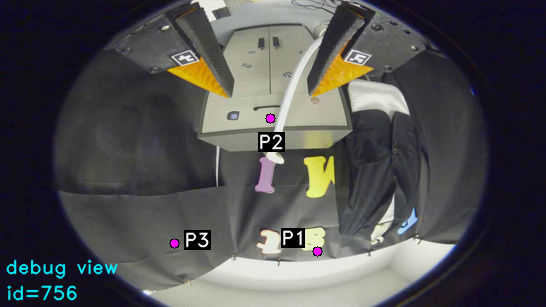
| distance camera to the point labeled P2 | 45.9 cm |
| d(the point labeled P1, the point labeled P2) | 116.6 cm |
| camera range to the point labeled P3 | 50.1 cm |
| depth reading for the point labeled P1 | 89.8 cm |
